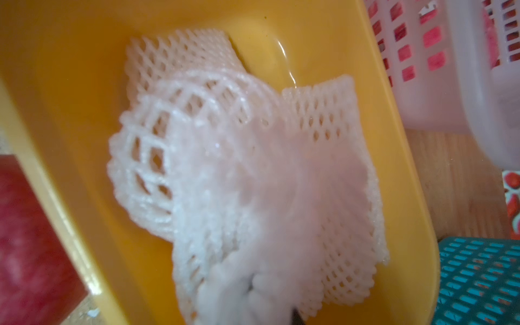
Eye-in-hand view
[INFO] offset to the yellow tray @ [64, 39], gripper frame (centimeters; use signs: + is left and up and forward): [7.5, 9.5, 2.0]
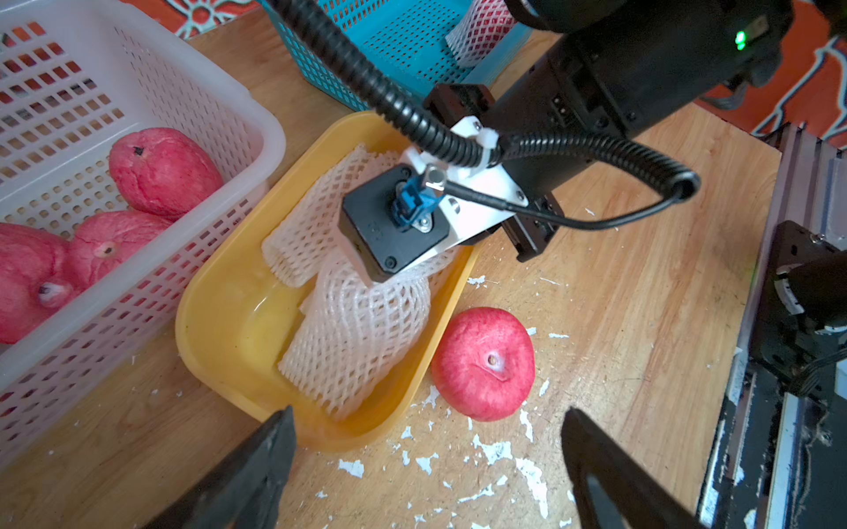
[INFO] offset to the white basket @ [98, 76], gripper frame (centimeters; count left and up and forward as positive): [30.7, 10.3, 25.5]
